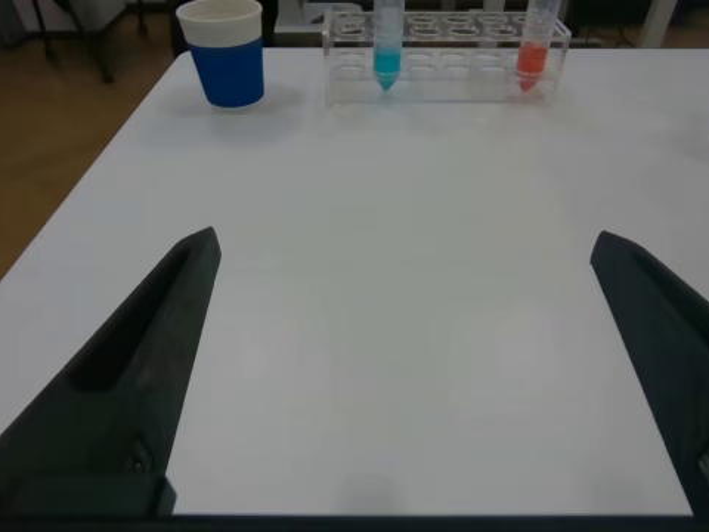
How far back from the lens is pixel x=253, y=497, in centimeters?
That's 21.9 centimeters.
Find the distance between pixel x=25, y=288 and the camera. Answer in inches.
The depth is 12.4 inches.
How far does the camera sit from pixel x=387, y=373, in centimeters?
The camera is 26.4 centimeters from pixel x=387, y=373.
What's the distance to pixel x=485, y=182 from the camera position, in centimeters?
That's 39.4 centimeters.
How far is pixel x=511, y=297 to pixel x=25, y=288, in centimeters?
Looks like 31.5 centimeters.
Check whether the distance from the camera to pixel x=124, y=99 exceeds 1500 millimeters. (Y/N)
Y
